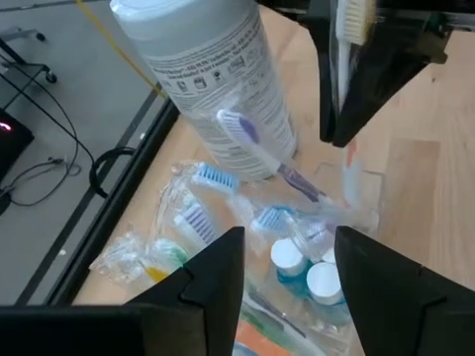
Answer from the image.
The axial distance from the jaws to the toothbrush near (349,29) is 0.077 meters.
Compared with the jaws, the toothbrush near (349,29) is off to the right.
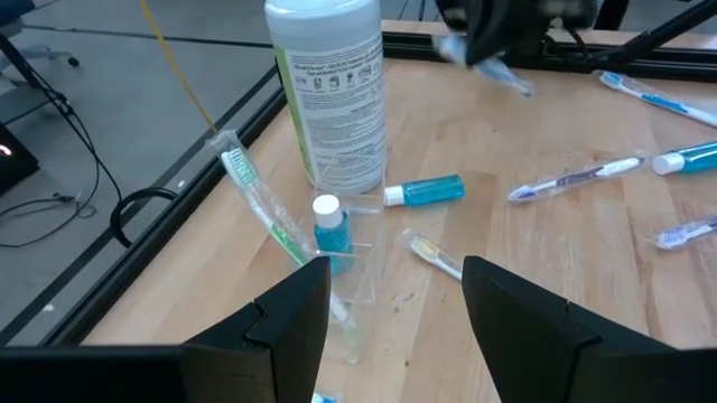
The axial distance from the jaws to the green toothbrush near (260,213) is 0.154 meters.
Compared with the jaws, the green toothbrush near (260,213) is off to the left.
